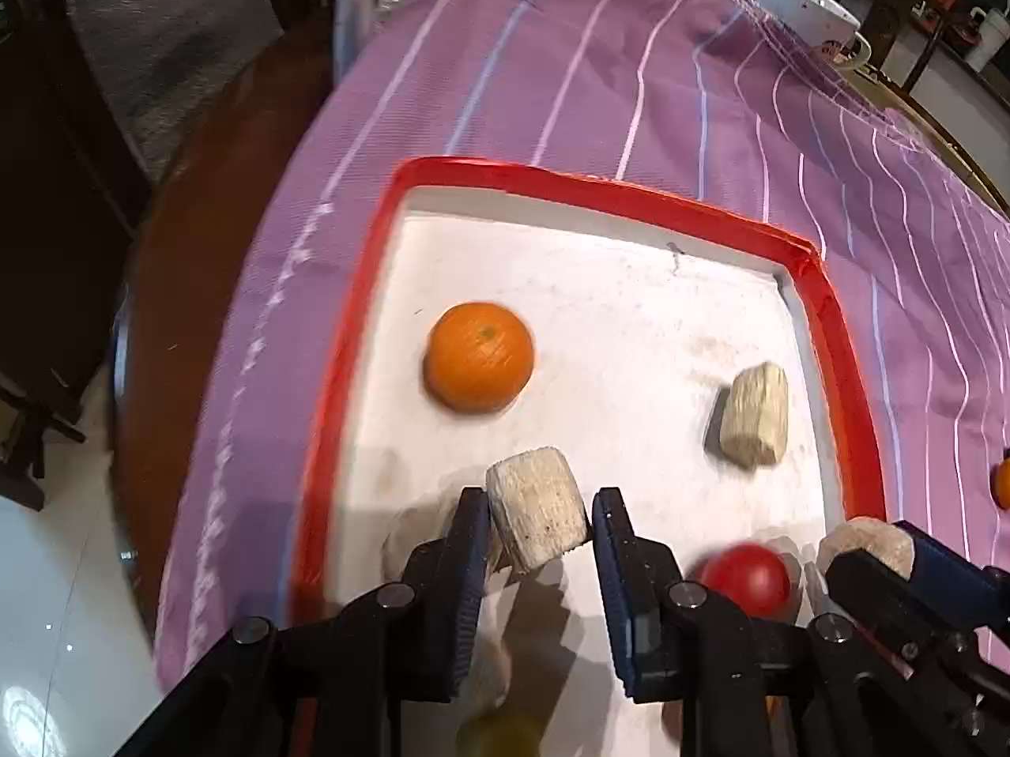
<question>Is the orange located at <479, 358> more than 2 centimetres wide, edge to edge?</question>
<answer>yep</answer>
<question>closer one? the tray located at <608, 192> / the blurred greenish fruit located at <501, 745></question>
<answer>That would be the blurred greenish fruit.</answer>
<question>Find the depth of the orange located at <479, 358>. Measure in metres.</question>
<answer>About 0.151 metres from the camera.</answer>
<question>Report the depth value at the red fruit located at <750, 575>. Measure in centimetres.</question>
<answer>13.8 centimetres from the camera.</answer>
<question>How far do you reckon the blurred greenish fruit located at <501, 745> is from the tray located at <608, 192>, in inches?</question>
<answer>Close to 8.3 inches.</answer>
